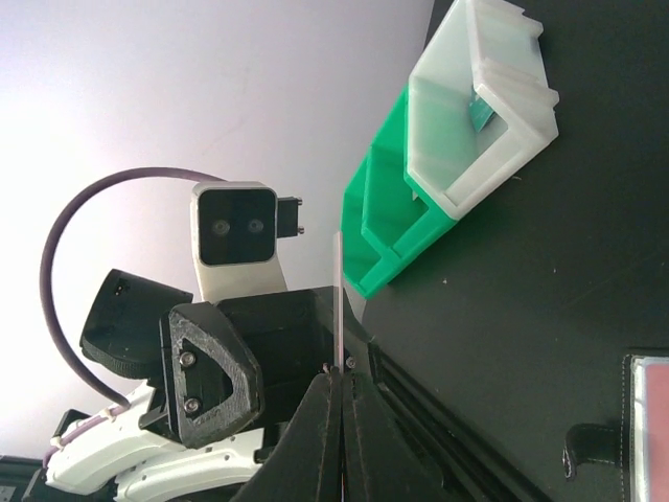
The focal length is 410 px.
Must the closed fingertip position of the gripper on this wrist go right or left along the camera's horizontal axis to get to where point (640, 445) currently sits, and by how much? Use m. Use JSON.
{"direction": "right", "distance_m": 0.154}

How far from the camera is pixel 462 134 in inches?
17.01

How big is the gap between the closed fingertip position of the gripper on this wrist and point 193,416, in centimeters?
12.0

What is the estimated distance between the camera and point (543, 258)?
0.309 meters

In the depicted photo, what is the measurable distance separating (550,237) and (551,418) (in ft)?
0.421

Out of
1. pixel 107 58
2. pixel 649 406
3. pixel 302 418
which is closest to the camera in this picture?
pixel 302 418

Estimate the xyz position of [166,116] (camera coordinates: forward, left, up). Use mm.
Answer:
(659, 265, 220)

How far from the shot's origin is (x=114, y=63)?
0.638 m

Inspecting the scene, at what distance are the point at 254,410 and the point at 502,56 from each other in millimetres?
327

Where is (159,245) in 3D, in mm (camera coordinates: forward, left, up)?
(672, 281, 11)

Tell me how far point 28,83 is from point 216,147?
291 millimetres

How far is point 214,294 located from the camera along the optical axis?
223 mm

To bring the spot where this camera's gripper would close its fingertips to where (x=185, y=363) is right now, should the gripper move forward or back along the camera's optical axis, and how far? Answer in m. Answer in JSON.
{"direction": "forward", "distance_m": 0.094}

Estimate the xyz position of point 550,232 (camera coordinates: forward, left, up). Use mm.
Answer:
(308, -167, 15)

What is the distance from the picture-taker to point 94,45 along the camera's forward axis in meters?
0.631

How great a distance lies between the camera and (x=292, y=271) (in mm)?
718

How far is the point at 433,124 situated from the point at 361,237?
9.31 inches

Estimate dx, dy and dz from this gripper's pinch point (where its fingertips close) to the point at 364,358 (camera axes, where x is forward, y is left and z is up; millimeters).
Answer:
(70, -11, -10)

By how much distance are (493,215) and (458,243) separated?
0.204 ft

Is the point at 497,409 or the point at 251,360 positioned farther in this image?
the point at 497,409

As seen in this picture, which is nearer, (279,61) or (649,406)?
(649,406)

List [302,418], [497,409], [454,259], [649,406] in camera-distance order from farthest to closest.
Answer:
[454,259], [497,409], [649,406], [302,418]

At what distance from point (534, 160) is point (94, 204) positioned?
628 millimetres

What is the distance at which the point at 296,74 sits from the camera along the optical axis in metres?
0.699

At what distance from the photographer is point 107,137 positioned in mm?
643

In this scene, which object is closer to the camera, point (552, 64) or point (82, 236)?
point (552, 64)

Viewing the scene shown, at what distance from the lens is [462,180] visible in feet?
1.195
